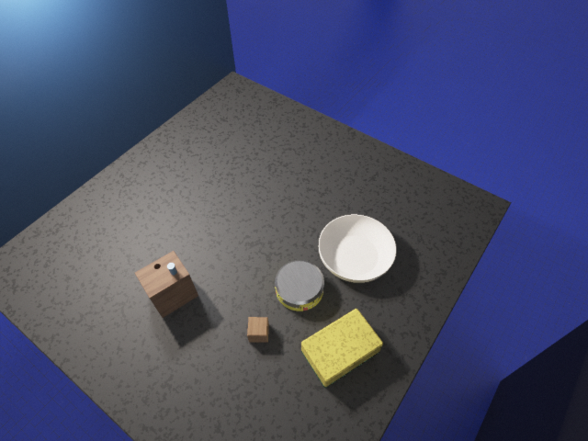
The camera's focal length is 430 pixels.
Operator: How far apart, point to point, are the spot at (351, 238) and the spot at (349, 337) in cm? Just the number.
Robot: 21.2
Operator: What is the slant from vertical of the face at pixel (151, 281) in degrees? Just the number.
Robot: 90
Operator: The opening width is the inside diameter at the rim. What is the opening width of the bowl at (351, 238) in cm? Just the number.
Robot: 13.7
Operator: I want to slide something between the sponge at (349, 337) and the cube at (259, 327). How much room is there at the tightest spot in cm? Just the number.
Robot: 5.7
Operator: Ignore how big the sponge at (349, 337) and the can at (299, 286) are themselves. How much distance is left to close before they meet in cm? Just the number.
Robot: 5.1
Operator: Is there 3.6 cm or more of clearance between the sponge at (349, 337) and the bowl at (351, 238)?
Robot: Yes.
